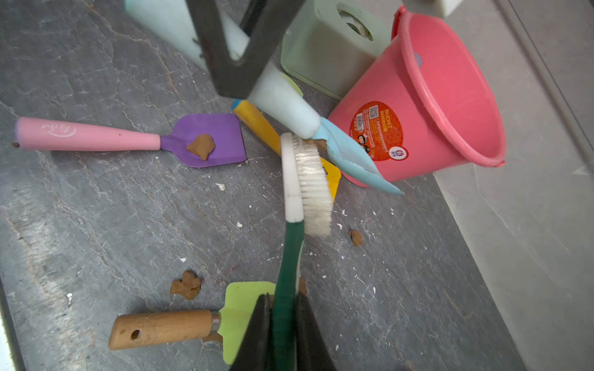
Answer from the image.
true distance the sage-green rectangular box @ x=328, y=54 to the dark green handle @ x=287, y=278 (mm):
360
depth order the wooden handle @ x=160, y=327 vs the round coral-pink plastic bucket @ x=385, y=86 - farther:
round coral-pink plastic bucket
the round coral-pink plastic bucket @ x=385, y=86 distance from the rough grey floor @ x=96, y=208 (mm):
345
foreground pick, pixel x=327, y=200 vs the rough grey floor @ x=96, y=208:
pixel x=327, y=200
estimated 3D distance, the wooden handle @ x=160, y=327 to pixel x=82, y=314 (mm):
71
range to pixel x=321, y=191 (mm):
119
